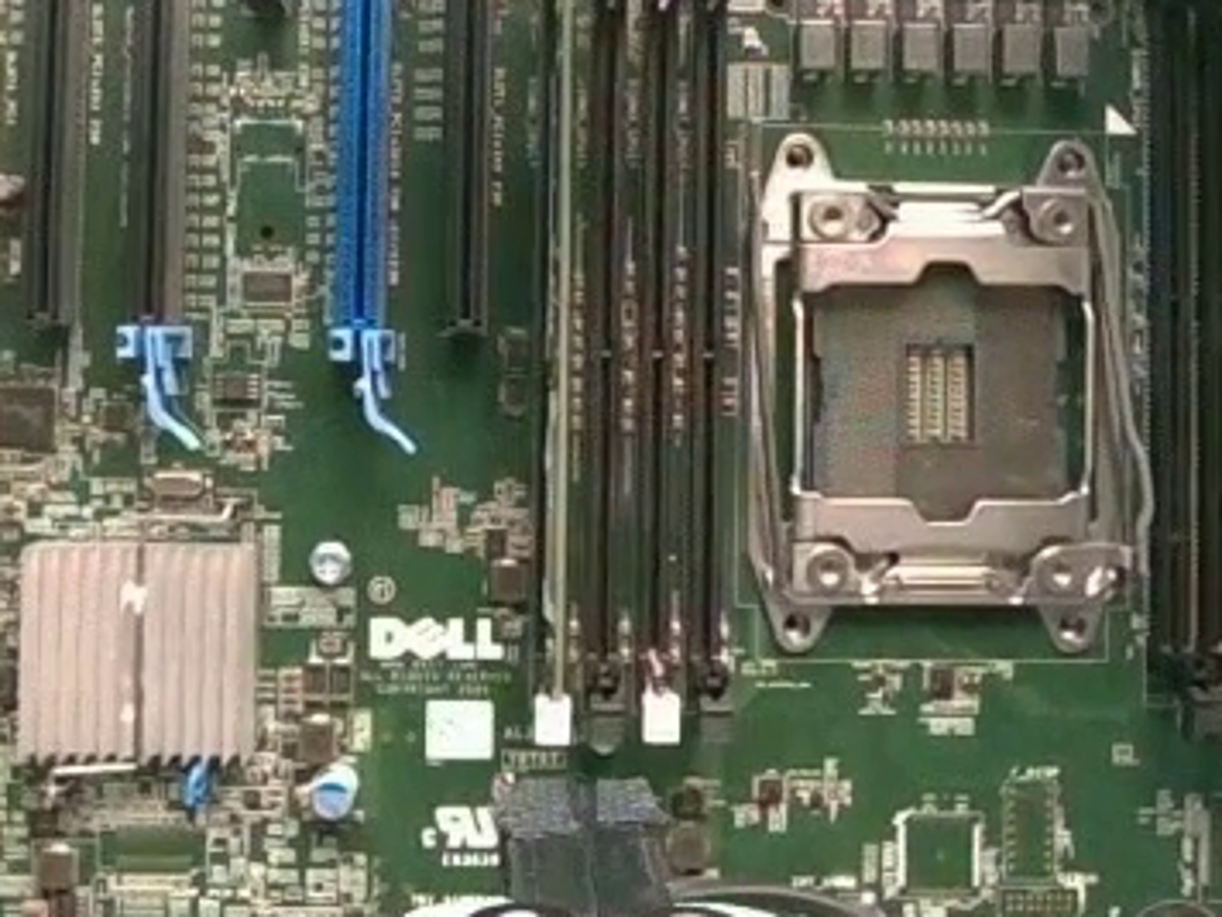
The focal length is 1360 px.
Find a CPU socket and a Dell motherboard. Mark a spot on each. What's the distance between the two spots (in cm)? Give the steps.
CPU socket: at (925, 379), depth: about 27.3 cm
Dell motherboard: at (279, 166), depth: about 27.4 cm
Difference in the image plane: about 13.8 cm
Depth difference = 27.4 - 27.3 = 0.1 cm
Distance = sqrt(difference in the image plane^2 + depth difference^2) = sqrt(13.8^2 + 0.1^2) = 13.8 cm
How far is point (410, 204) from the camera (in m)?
0.28
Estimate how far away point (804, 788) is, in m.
0.27
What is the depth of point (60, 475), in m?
0.27
